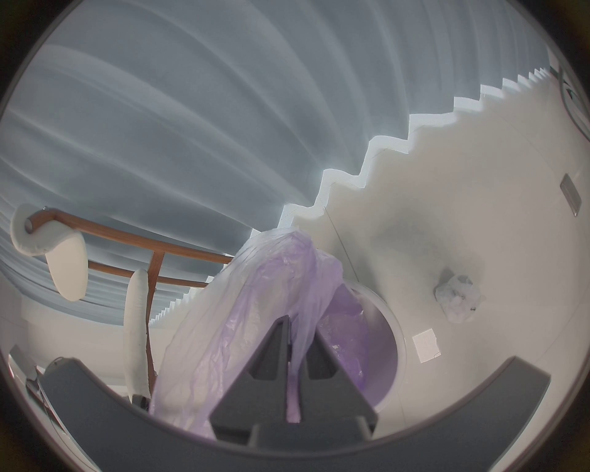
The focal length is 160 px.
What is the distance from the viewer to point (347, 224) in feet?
1.607

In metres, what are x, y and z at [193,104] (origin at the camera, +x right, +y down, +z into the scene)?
(-0.216, -0.281, 0.244)

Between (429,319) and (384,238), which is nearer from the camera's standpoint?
(429,319)

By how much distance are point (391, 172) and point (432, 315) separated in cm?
42.8

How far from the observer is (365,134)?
1.483ft

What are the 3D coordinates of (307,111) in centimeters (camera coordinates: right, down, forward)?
(3.1, -30.9, 33.4)

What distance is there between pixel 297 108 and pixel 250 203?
0.324 meters

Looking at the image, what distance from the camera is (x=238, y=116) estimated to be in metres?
0.314

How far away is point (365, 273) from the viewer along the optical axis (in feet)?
1.353

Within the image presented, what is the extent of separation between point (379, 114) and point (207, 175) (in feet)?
1.826

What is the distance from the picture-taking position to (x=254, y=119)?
0.338 metres

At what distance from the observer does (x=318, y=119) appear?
1.154ft

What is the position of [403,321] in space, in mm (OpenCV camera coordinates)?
(267, 207, 314)

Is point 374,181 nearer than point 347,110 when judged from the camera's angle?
No

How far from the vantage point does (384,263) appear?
39.0cm

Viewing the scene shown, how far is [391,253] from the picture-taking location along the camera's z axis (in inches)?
15.17

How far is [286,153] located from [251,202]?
202mm

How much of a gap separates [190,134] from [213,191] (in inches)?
6.71

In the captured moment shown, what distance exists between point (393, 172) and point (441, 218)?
0.694ft

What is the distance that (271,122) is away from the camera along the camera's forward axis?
36.4cm

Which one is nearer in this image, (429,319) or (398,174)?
(429,319)
